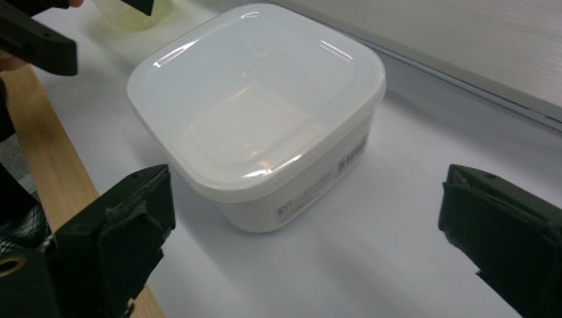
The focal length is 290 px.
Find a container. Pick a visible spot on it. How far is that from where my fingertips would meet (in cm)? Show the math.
Where the fingertips would meet: pixel (303, 175), depth ≈ 11.2 cm
Container: pixel (257, 107), depth ≈ 14.2 cm
Ahead = object depth - fingertip depth = 14.2 - 11.2 = 3.0 cm
Right of the fingertips ≈ -2.0 cm
Down from the fingertips ≈ -3.1 cm
Straight-line distance = √(ahead² + right² + down²) = √(3.0² + (-2.0)² + (-3.1)²) = 4.8 cm
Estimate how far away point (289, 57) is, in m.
0.159
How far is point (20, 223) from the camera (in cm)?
32.6
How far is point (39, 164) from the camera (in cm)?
25.4
